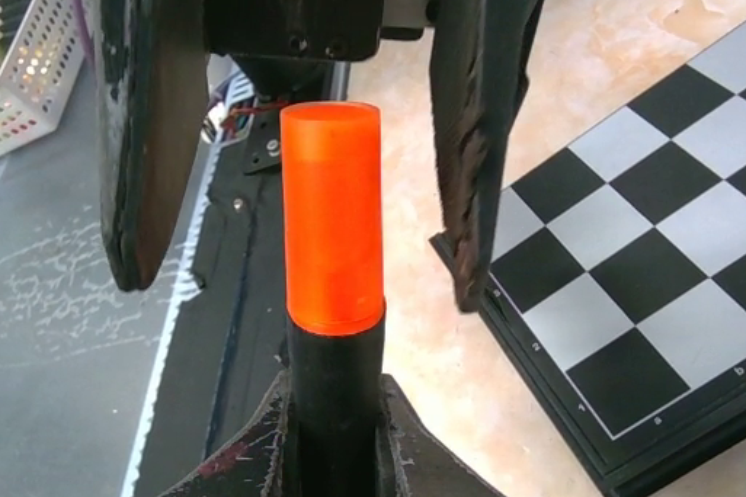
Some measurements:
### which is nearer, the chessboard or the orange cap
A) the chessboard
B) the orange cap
B

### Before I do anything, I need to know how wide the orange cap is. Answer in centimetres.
1.4 centimeters.

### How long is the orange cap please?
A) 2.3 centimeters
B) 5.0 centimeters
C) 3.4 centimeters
C

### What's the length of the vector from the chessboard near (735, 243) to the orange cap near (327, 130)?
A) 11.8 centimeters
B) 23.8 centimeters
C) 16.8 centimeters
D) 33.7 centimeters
B

